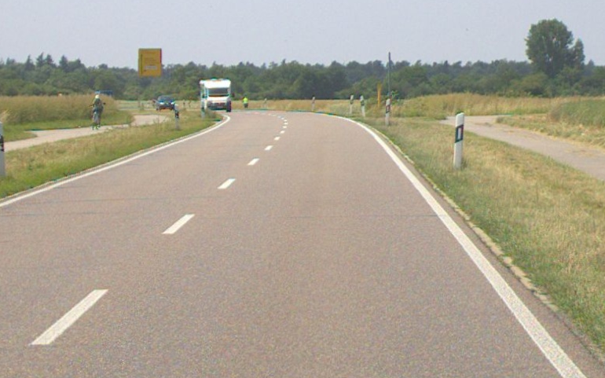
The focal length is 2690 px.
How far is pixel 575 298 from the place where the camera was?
19029 mm

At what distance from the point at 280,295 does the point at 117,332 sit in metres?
2.93

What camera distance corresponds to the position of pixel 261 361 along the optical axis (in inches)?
584

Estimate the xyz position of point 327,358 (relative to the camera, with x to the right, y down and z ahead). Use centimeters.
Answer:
(14, 93, 1497)

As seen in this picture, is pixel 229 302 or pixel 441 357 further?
pixel 229 302

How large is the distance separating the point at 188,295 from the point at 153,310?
4.90ft

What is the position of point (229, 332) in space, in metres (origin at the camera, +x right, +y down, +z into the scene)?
(-0.44, 0.88, 16.57)

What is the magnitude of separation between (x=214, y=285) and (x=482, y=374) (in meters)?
6.41

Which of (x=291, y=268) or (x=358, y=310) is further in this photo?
(x=291, y=268)

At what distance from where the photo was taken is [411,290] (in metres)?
19.7

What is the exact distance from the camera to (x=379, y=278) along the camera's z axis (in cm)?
2098

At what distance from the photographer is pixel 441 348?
15.5 m

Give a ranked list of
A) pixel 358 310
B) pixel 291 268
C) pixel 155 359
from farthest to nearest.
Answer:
pixel 291 268 > pixel 358 310 > pixel 155 359

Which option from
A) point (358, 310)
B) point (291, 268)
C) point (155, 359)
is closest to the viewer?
point (155, 359)

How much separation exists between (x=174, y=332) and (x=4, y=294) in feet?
11.5

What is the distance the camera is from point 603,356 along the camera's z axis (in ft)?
49.4

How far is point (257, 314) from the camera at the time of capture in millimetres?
17900

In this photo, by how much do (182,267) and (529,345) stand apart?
7056 mm

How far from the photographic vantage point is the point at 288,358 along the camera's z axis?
14.9 meters

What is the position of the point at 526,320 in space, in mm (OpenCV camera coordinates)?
(1446, 838, 17342)

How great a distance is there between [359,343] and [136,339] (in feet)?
4.35

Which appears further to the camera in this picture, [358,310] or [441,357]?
[358,310]

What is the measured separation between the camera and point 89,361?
14.9m
